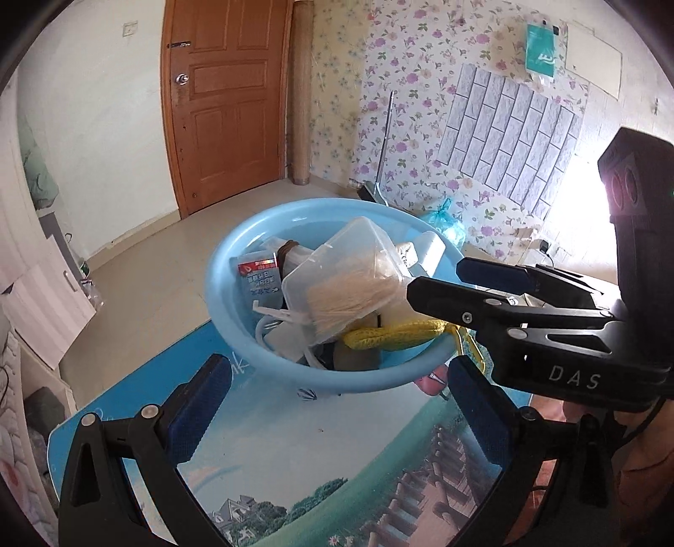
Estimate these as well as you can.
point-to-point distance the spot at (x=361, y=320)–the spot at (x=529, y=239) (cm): 135.6
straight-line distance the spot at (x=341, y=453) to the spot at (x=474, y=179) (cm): 136.4
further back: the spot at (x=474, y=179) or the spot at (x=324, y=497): spot at (x=474, y=179)
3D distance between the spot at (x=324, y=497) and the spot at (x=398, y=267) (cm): 19.5
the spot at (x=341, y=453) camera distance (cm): 19.1
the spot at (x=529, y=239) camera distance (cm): 108.0
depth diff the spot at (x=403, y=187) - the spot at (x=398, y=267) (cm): 127.6
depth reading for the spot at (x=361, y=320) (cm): 18.5
